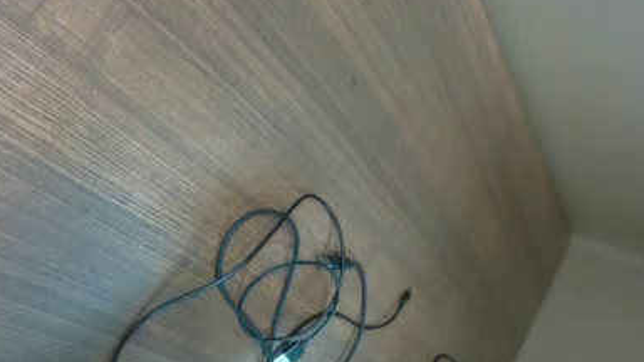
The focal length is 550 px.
Question: I want the depth gap: how far behind point (59, 193) is point (262, 81)? Round it. Reply in plain English.
Answer: 9 centimetres farther.

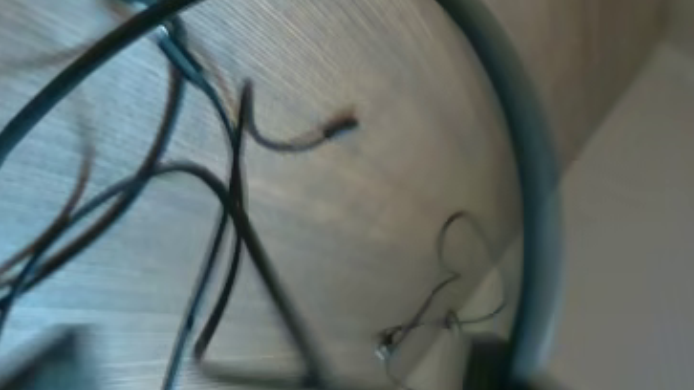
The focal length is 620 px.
Question: I want the depth gap: how far behind point (142, 230) is point (486, 65)? Round it. Reply in plain English.
Answer: 18 centimetres farther.

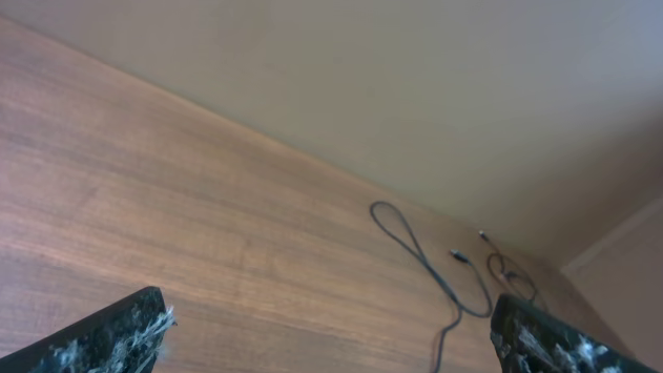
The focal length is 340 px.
Question: I want the depth gap: how far behind point (219, 153) is point (476, 227)? Round it. Reply in plain English.
Answer: 33 centimetres farther.

